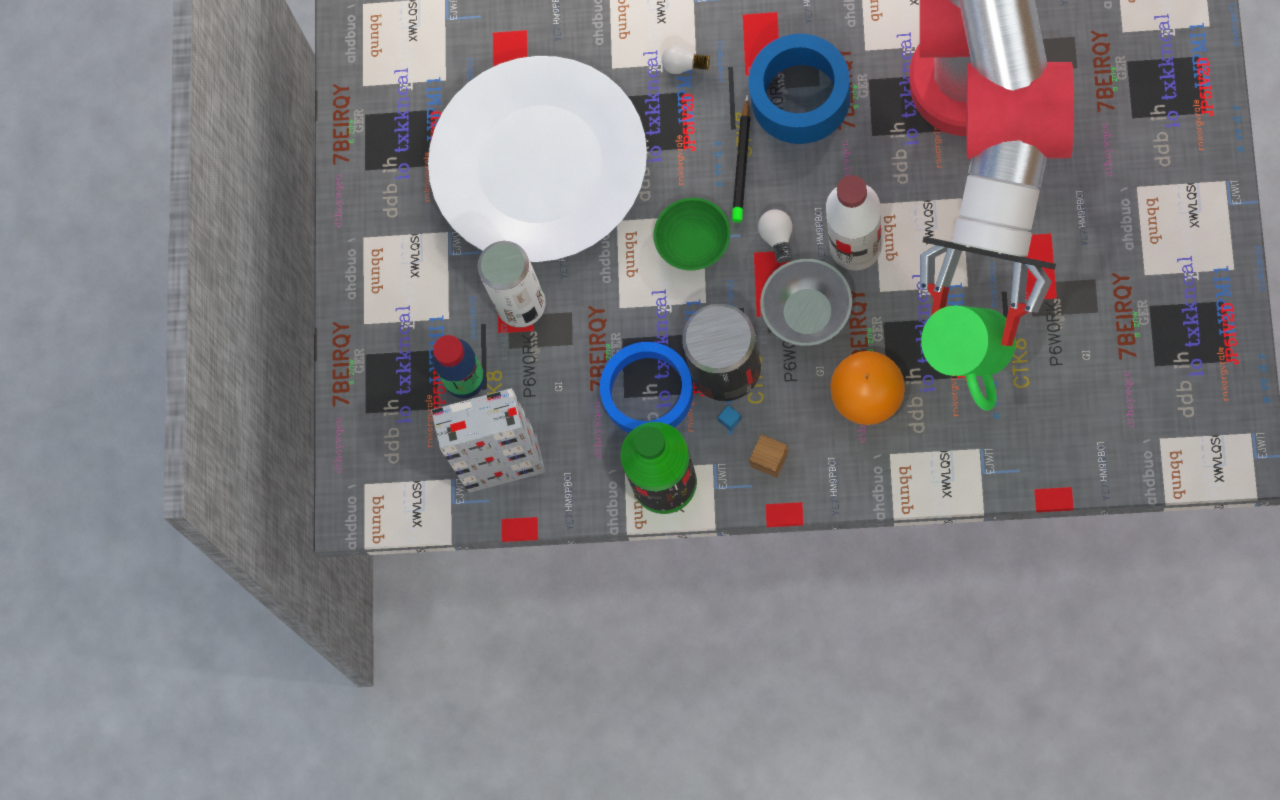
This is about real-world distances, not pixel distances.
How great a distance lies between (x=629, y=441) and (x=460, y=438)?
0.170 metres

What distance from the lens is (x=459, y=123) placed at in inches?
113.65

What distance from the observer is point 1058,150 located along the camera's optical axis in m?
2.598

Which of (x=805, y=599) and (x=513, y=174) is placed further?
(x=805, y=599)

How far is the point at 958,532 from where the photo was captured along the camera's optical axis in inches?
136.11

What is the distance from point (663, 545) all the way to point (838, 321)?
2.565 feet

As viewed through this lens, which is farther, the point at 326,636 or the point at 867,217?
the point at 326,636

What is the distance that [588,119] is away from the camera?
2.883 m

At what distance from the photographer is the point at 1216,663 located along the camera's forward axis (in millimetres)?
3376

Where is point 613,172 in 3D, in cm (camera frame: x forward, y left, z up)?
(285.9, 2.9, 24.5)

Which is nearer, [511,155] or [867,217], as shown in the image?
[867,217]

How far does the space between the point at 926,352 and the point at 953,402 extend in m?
0.157

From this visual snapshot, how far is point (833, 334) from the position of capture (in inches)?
108.49

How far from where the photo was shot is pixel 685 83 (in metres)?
2.889

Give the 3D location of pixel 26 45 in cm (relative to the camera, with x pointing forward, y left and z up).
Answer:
(379.2, 87.5, 50.6)

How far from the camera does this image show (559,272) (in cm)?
284.3

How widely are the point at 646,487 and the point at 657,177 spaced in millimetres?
388
